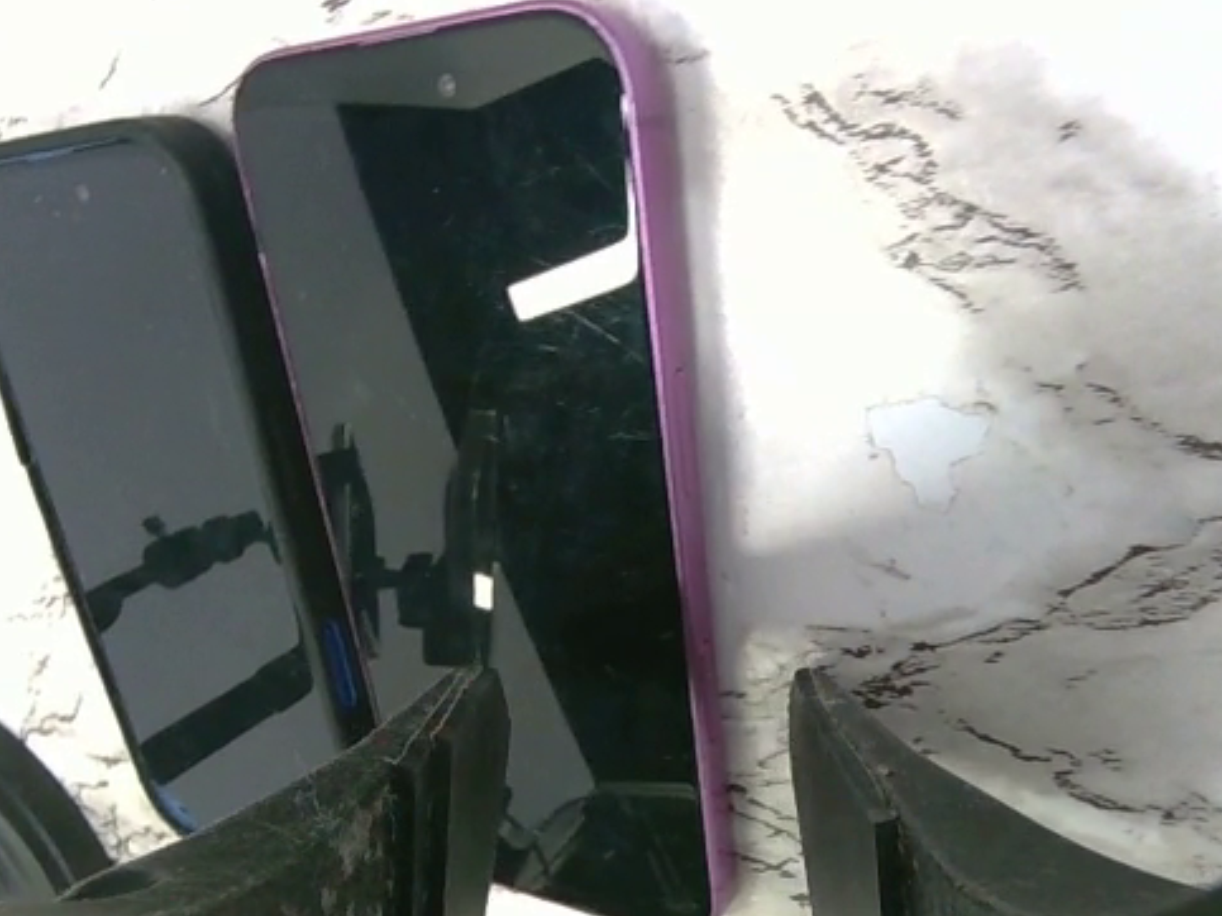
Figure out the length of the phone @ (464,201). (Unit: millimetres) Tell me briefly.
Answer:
145 mm end to end.
